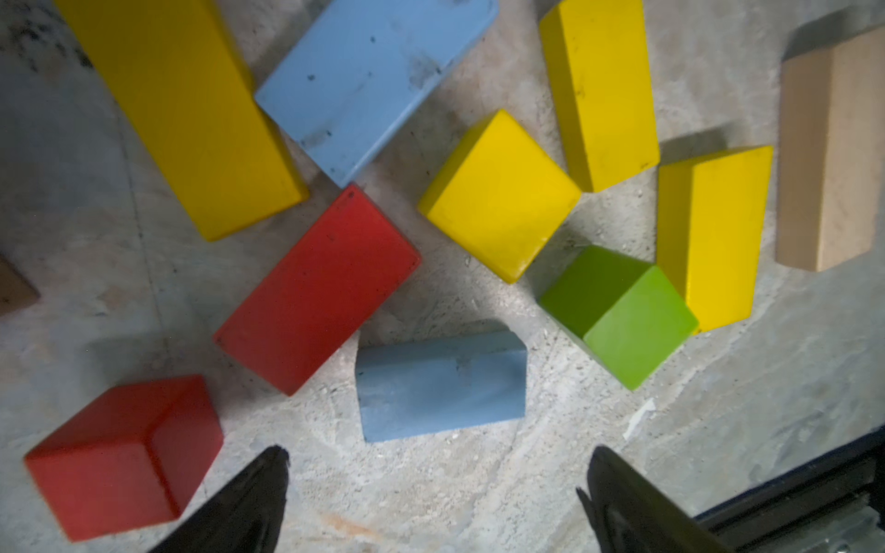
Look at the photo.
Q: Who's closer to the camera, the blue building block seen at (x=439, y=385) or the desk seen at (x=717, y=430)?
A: The blue building block.
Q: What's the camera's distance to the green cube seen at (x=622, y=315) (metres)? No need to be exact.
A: 0.10 metres.
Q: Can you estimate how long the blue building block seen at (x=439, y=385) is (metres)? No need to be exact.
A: 0.06 metres.
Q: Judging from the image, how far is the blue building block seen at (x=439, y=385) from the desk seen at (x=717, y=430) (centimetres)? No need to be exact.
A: 16 centimetres.
